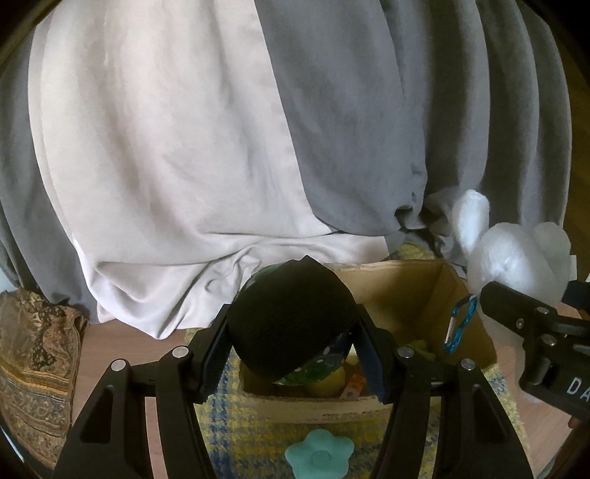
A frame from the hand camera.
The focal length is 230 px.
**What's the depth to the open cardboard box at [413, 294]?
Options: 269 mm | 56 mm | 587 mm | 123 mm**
269 mm

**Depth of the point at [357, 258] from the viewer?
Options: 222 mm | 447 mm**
447 mm

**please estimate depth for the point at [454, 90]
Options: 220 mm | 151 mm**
220 mm

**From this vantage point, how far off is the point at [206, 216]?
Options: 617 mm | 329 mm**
329 mm

